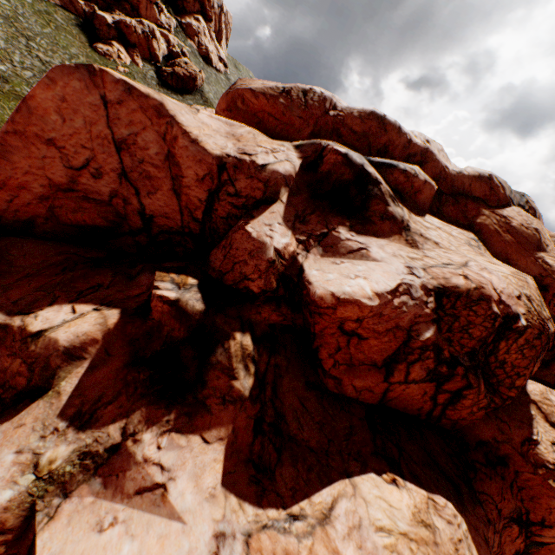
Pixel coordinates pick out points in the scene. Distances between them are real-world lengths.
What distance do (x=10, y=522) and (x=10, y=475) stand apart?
1.49 metres

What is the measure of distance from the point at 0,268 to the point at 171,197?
10114mm

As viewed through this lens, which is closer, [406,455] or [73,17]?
[406,455]

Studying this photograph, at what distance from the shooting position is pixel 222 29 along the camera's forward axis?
250 ft

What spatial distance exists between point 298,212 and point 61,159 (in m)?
16.0

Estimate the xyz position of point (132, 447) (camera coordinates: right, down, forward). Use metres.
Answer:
(-6.15, 7.17, 11.74)

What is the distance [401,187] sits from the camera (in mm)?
22953

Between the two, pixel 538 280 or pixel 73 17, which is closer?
pixel 538 280

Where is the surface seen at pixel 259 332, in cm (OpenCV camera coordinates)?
(-100, 309, 1559)

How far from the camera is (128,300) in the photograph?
15.5 m

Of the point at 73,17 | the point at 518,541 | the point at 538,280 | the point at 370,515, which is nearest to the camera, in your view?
the point at 370,515

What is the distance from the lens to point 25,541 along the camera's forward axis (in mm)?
9930

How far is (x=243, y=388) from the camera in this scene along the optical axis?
13.4 metres

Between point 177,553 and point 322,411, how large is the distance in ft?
25.6

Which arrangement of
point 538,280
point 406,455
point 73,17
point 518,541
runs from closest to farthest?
1. point 406,455
2. point 518,541
3. point 538,280
4. point 73,17

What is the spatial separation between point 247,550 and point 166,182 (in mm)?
19874

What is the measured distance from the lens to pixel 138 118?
18594mm

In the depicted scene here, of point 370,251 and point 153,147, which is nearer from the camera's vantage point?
point 370,251

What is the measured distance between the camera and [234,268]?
54.3 feet

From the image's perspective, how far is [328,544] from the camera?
31.7 ft

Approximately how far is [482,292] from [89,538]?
814 inches

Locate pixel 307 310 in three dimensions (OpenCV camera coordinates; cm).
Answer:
(162, 176, 1502)

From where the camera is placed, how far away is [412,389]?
1520 centimetres
